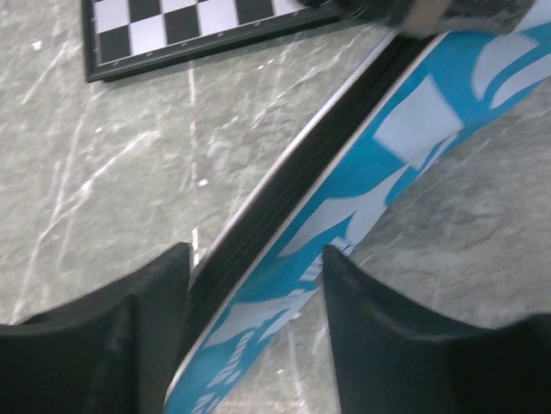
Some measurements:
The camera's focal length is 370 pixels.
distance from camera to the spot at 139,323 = 9 cm.
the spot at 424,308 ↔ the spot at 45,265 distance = 38 cm.
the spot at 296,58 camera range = 35 cm.
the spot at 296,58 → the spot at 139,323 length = 31 cm.
